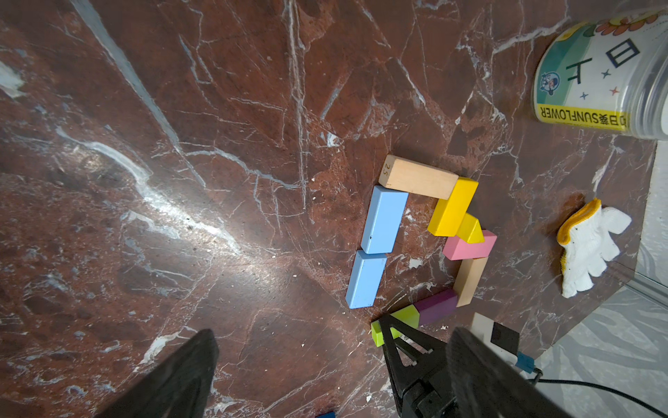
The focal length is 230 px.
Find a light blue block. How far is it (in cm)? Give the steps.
Location: (388, 201)
Opposite edges: (374, 253), (391, 189)
Size in pixels = √((391 − 374)² + (253 − 189)²) = 66 px
True size ≈ 6.1 cm
Depth = focal length × true size / size in pixels = 230 × 6.1 / 66 = 21.3 cm
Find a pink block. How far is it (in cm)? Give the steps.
Location: (458, 250)
Opposite edges: (442, 252), (495, 241)
Size in pixels = √((495 − 442)² + (252 − 241)²) = 54 px
True size ≈ 6.8 cm
Depth = focal length × true size / size in pixels = 230 × 6.8 / 54 = 29.0 cm
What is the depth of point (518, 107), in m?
0.230
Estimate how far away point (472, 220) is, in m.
0.239
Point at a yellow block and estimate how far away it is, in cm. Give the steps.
Location: (451, 209)
Opposite edges: (438, 201), (466, 213)
Size in pixels = √((466 − 438)² + (213 − 201)²) = 30 px
True size ≈ 3.3 cm
Depth = focal length × true size / size in pixels = 230 × 3.3 / 30 = 25.3 cm
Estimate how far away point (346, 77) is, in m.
0.168
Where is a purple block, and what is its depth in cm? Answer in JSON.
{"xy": [437, 307], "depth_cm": 30.3}
